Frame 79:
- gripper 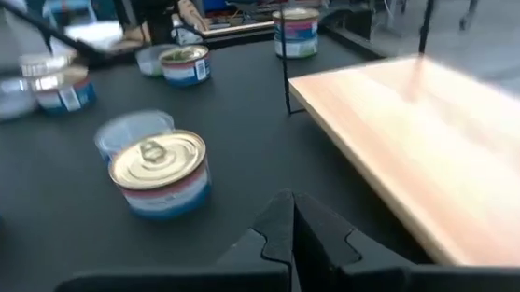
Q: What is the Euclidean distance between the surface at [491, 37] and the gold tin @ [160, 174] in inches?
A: Around 149.8in
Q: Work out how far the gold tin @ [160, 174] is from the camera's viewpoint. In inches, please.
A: Around 9.9in
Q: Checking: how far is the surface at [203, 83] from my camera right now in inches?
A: Around 20.7in
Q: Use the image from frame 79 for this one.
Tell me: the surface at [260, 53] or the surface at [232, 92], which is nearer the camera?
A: The surface at [232, 92]
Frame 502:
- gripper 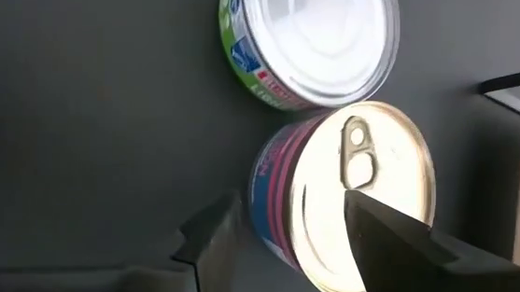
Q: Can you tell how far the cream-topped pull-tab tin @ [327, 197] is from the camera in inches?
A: Around 4.5in
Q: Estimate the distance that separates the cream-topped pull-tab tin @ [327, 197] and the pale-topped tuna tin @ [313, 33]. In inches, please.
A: Around 2.6in
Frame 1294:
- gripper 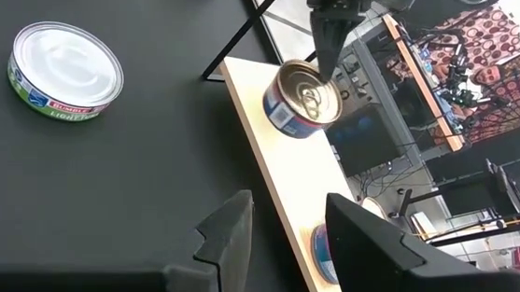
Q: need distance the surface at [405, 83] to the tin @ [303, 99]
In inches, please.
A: Around 124.6in
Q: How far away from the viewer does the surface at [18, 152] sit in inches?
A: Around 9.3in
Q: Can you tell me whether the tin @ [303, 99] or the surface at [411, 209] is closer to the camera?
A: The tin @ [303, 99]
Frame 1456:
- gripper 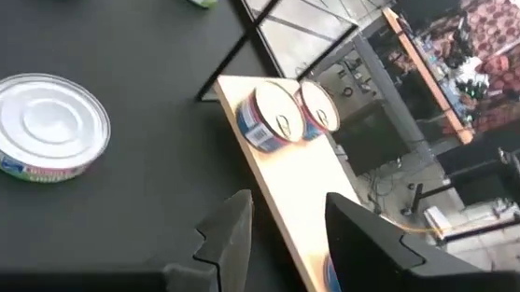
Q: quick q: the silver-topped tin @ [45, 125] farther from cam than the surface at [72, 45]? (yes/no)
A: No
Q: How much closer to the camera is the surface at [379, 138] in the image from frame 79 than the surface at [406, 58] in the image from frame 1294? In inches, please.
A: 85.4in
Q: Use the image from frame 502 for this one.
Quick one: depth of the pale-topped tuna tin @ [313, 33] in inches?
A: Around 4.9in
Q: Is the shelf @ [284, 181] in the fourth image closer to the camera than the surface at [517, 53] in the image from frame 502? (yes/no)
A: No
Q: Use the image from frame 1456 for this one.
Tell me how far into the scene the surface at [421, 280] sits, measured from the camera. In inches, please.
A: Around 2.0in
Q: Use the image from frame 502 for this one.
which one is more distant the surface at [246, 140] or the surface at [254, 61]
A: The surface at [246, 140]
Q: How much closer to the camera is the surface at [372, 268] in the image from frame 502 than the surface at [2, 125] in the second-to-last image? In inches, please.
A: 6.1in
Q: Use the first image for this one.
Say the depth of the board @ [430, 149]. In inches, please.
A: Around 9.8in
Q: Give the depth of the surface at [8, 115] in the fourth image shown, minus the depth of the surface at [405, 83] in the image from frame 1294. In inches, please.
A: -113.1in
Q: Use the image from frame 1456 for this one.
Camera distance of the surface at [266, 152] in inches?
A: Around 15.2in
